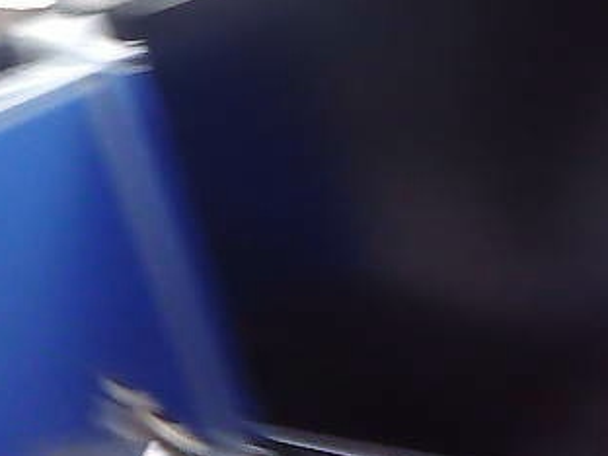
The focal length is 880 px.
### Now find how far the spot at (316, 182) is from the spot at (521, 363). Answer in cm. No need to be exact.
16 centimeters.

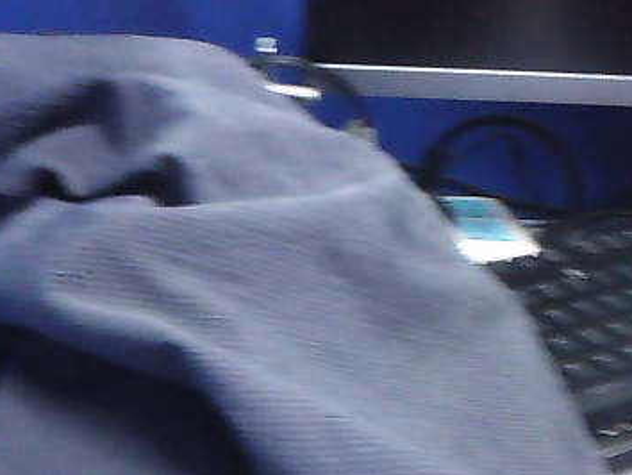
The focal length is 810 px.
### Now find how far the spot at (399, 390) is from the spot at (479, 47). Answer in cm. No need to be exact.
26 centimeters.

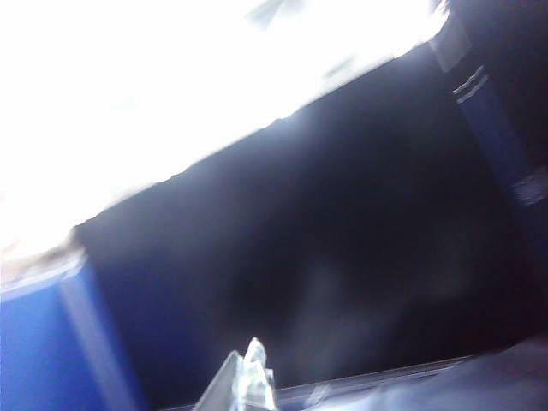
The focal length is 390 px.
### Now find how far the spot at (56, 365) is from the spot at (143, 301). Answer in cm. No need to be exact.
33 centimeters.

